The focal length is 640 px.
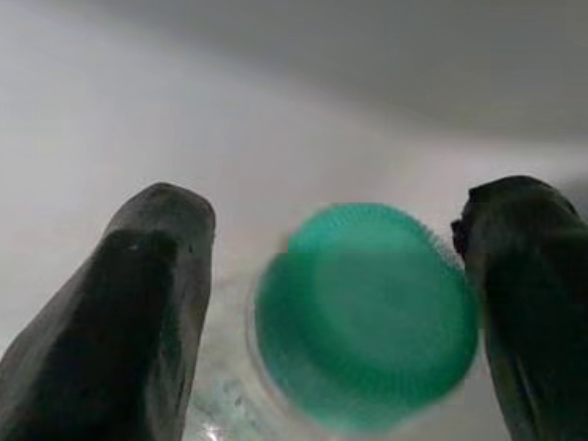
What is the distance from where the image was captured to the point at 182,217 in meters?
0.091

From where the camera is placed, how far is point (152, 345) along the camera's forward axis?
74 millimetres

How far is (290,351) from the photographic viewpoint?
3.45 inches

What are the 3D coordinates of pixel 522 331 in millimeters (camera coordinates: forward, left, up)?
(80, -28, -14)

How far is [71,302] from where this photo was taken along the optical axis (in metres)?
0.069

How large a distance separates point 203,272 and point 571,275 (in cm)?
5.0

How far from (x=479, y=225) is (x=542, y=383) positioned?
0.027 meters

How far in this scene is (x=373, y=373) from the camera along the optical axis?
86mm

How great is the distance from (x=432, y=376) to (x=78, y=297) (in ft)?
0.154

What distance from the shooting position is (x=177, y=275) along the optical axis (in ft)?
0.274

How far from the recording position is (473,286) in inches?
3.65

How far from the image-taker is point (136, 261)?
0.077 metres

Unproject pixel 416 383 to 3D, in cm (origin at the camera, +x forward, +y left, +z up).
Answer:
(8.6, -1.6, -2.2)

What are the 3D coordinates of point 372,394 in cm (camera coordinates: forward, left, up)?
(8.6, -1.0, -2.3)

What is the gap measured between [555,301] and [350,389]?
3.0cm

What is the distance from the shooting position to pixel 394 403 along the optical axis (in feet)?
0.284
